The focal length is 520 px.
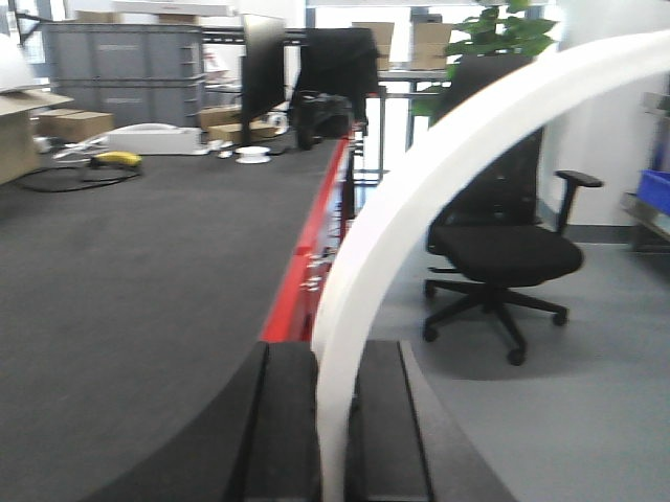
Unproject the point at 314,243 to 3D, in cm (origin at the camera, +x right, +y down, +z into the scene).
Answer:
(-1.9, 2.8, 100.5)

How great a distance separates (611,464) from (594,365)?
0.52 metres

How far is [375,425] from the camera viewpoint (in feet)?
0.28

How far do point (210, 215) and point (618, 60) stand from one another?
45.36 inches

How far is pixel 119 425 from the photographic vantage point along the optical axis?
488mm

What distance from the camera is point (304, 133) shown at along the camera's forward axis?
6.245ft

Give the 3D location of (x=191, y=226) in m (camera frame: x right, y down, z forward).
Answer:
(-0.292, -0.006, 1.137)

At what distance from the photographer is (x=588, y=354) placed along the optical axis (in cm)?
204.7

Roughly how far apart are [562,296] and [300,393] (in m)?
2.66

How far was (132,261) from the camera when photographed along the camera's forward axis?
2.974 ft

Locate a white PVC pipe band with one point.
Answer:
(440, 157)

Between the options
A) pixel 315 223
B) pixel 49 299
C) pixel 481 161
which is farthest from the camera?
pixel 315 223

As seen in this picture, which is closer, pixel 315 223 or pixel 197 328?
pixel 197 328

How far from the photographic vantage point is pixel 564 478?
1479mm

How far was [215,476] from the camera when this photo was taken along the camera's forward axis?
72mm

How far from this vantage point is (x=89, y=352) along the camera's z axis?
609 millimetres

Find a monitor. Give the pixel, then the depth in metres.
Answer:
(262, 62), 1.769 metres

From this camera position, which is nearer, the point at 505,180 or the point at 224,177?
the point at 224,177

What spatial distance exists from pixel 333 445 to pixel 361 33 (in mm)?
2506
